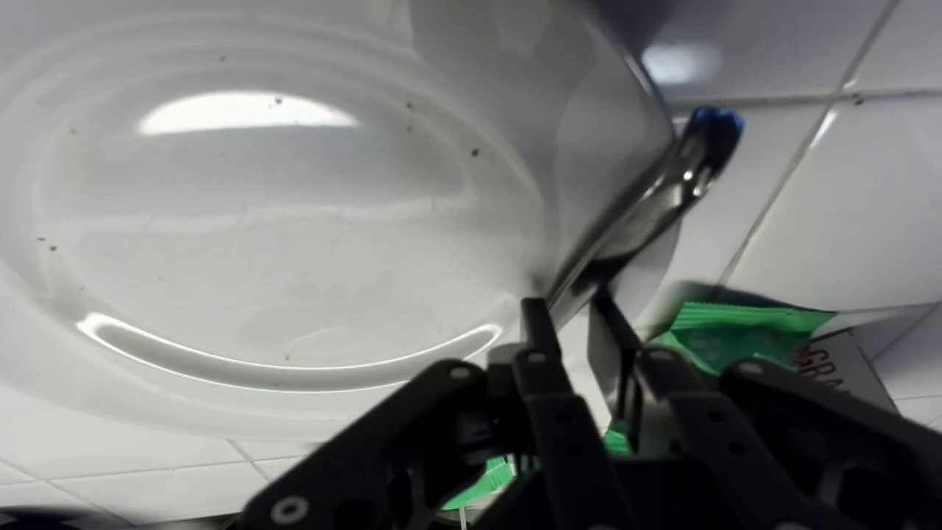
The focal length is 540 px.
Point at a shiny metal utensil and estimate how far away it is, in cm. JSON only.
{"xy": [668, 188], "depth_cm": 13.4}
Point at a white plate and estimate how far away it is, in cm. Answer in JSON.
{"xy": [309, 174], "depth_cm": 13.8}
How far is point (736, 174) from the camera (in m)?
0.16
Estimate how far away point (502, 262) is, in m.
0.17
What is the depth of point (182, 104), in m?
0.12
